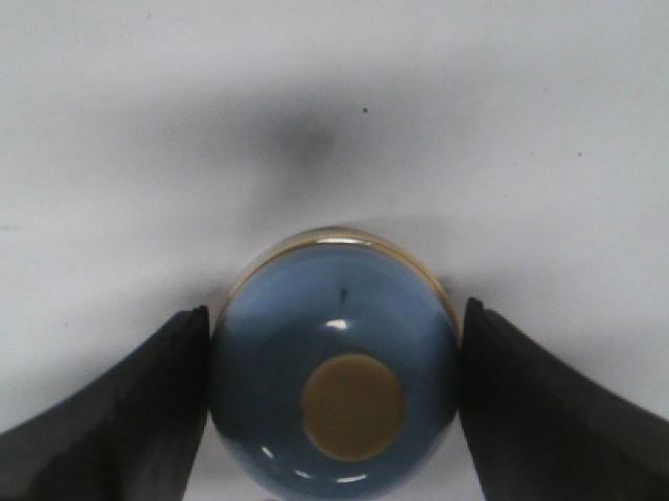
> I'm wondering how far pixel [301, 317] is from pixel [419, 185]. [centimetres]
Just about 6.3 centimetres.
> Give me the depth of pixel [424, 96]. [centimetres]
It's about 14.5 centimetres away.
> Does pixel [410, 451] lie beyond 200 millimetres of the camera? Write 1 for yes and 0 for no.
0
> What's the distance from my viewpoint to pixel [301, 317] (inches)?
The camera is 3.9 inches from pixel [301, 317].
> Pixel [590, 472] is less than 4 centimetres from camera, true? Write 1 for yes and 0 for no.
0
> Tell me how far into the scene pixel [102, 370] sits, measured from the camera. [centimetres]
It's about 13.6 centimetres away.
